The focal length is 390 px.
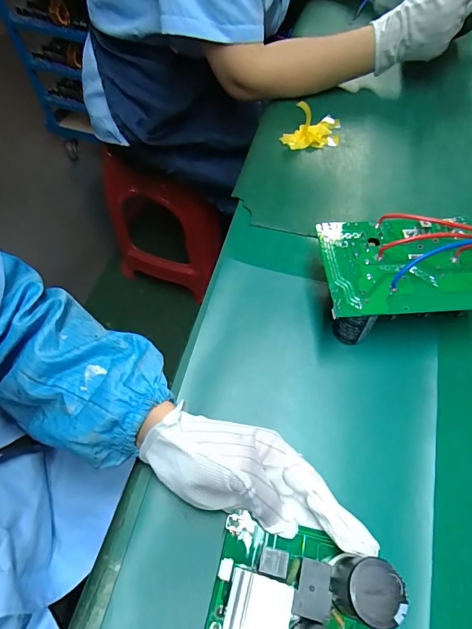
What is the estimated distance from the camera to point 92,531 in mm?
386

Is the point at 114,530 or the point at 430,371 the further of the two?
the point at 430,371

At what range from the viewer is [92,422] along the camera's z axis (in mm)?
285

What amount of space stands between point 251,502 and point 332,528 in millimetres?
58

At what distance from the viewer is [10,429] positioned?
38.7cm

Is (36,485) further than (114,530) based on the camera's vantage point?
Yes

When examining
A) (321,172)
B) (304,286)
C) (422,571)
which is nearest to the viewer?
(422,571)

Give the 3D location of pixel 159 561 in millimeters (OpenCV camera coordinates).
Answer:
(-57, 185, 293)

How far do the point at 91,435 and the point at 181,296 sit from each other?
0.92 metres

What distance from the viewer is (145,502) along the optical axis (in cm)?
30.6

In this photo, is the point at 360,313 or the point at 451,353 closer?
the point at 360,313

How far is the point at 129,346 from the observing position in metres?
0.33

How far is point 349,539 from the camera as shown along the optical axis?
0.26 meters

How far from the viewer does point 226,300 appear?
0.40 m

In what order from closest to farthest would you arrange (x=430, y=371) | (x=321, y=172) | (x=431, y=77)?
(x=430, y=371) < (x=321, y=172) < (x=431, y=77)

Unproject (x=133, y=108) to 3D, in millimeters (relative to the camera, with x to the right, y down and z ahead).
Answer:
(-180, -363, 682)

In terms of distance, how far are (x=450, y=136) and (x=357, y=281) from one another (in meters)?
0.34

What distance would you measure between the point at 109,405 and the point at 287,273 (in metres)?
0.23

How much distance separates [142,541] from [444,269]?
34.7 centimetres

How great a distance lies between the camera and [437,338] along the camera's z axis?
0.37 meters

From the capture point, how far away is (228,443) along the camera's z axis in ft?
0.88

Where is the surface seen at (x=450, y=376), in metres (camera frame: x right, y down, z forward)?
(0.199, 0.057, 0.354)

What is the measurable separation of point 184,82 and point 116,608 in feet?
2.24
